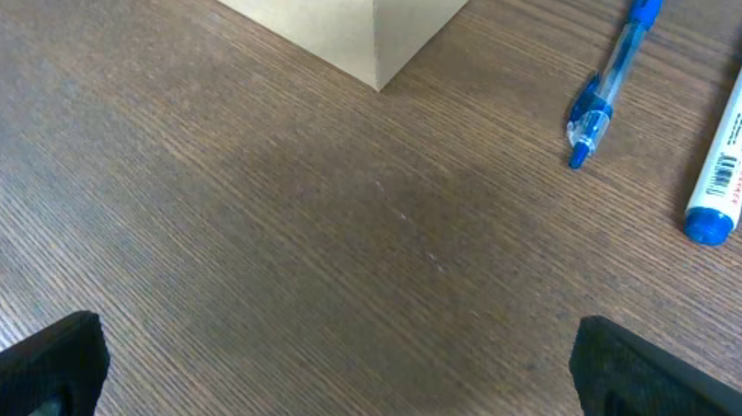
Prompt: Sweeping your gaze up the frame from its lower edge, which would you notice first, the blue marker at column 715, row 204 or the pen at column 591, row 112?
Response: The blue marker.

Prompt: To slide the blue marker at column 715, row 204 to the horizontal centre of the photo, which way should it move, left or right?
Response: Left.

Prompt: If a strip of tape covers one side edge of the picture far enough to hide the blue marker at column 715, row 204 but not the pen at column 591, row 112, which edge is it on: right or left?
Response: Right.

